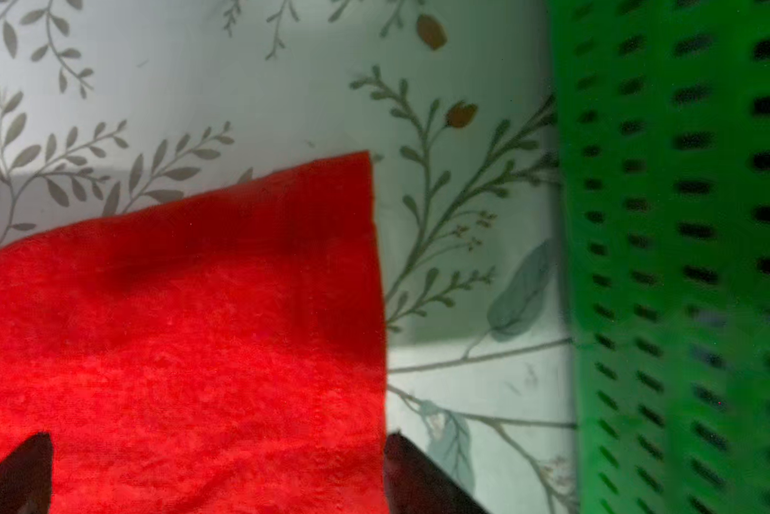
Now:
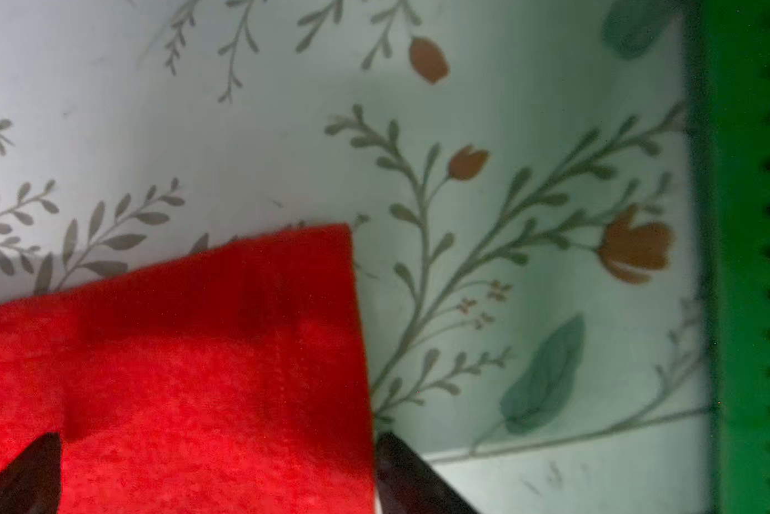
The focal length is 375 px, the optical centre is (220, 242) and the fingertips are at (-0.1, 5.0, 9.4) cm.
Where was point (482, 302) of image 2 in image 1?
[472, 228]
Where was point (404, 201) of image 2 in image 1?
[411, 144]
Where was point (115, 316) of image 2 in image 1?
[171, 236]
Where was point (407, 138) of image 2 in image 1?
[414, 93]
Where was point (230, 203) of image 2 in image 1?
[271, 143]
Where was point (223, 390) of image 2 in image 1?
[262, 298]
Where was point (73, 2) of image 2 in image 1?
out of view
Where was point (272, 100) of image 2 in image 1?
[308, 60]
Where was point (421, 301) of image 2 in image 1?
[424, 227]
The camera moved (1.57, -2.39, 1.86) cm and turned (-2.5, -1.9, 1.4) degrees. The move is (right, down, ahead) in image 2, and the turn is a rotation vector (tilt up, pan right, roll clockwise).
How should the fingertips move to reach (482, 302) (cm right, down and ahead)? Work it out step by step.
In image 1: (472, 228)
Lens distortion: small
Corrected for the turn = (472, 228) rotated by (2.5, 1.9, -1.4) degrees = (491, 205)
Shift in y = 205 - 302 = -97 px
Pixels from centre = 205 - 242 = -37 px
Depth = (focal length · move down - pixels from centre · move ahead) / shift = (375 · (-2.39) - (-37) · 1.86) / (-97) = (-896.25 - (-68.82)) / (-97) = -827.43 / (-97) = 8.5 cm
Right of the camera = (x - centre x) · depth / focal length = (482 - 220) · 8.5 / 375 = 5.9 cm
Down from the camera = (y - centre y) · depth / focal length = (302 - 242) · 8.5 / 375 = 1.4 cm
Offset = (right, down, depth) - fingertips = (5.9, 1.4, 8.5) - (-0.1, 5.0, 9.4) = (6.0, -3.6, -0.9) cm
Between the fingers? no
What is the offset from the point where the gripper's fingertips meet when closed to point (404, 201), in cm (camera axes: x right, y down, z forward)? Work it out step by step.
In image 1: (411, 144)
Lens distortion: small
Corrected for the turn = (411, 144) rotated by (2.5, 1.9, -1.4) degrees = (427, 119)
Shift in y = 119 - 201 = -82 px
Pixels from centre = 119 - 242 = -123 px
Depth = (focal length · move down - pixels from centre · move ahead) / shift = (375 · (-2.39) - (-123) · 1.86) / (-82) = (-896.25 - (-228.78)) / (-82) = -667.47 / (-82) = 8.1 cm
Right of the camera = (x - centre x) · depth / focal length = (404 - 220) · 8.1 / 375 = 4.0 cm
Down from the camera = (y - centre y) · depth / focal length = (201 - 242) · 8.1 / 375 = -0.9 cm
Offset = (right, down, depth) - fingertips = (4.0, -0.9, 8.1) - (-0.1, 5.0, 9.4) = (4.1, -5.9, -1.3) cm
Between the fingers? no
